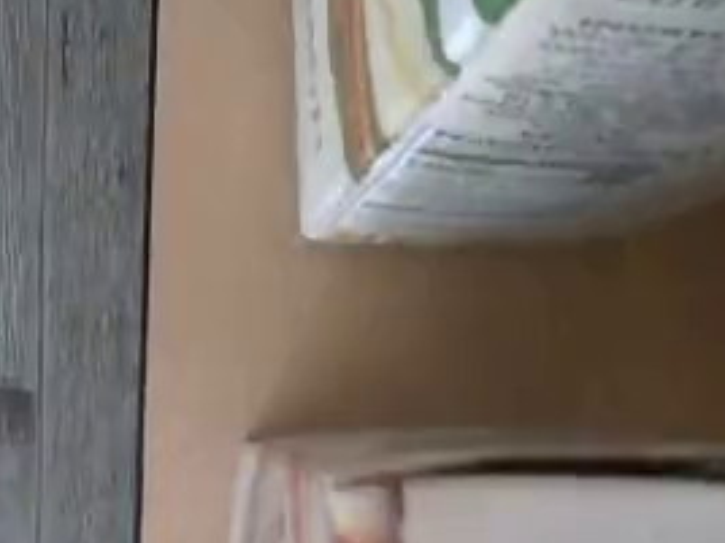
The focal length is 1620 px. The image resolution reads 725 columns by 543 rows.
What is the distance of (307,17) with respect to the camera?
0.909 feet

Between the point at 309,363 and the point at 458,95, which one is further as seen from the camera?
the point at 309,363

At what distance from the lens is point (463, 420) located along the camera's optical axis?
31.4 centimetres

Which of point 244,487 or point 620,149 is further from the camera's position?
point 244,487

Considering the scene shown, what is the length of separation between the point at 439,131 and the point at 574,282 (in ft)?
0.422

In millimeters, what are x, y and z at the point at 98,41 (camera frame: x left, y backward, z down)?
(65, -397, -56)

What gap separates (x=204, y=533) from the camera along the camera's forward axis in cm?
30.8

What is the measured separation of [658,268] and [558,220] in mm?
50

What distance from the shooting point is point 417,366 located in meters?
0.315

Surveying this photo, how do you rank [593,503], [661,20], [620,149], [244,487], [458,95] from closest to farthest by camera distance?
1. [593,503]
2. [661,20]
3. [458,95]
4. [620,149]
5. [244,487]

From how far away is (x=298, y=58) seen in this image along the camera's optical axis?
0.987ft

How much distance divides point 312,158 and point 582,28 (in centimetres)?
13.9

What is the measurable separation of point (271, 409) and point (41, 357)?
0.095m

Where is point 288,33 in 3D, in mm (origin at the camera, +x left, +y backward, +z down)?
(15, -320, -47)

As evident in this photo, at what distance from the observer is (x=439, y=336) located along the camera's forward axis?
316mm

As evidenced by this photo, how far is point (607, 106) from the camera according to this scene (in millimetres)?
178

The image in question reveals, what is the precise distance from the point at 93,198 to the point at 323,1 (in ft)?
0.506

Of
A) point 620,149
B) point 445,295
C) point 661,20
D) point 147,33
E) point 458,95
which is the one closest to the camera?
point 661,20

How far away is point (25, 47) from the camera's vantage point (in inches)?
15.55

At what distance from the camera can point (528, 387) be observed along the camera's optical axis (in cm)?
31.6

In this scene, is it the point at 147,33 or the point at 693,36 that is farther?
the point at 147,33

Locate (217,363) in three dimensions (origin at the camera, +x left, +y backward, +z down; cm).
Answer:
(2.8, -31.3, 1.8)

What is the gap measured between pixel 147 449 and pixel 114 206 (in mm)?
96
